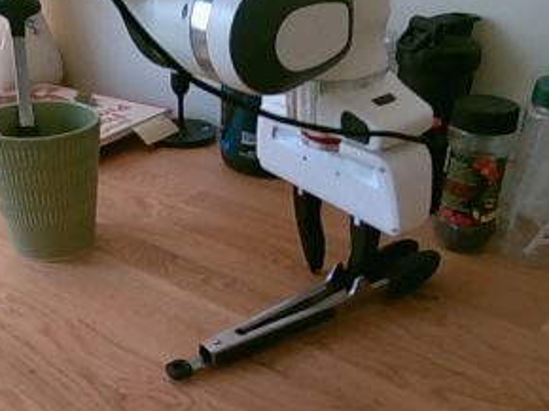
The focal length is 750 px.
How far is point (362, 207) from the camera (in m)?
0.649
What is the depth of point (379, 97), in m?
0.606
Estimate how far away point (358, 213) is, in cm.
65.7
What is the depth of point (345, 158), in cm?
64.7
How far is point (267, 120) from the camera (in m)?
0.718
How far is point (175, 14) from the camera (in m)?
0.559
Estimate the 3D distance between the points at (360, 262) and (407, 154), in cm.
12.9
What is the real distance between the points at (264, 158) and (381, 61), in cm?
17.4
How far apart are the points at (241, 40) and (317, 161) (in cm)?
18.7
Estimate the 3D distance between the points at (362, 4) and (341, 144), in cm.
11.1
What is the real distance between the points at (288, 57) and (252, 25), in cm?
3.6
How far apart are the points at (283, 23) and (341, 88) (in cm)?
10.6
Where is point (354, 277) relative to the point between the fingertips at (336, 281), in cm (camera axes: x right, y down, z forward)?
1.1, -0.3, -4.6
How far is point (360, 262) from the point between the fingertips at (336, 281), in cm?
6.2
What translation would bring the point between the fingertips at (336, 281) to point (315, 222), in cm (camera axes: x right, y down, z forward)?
-2.3, -5.8, -1.3
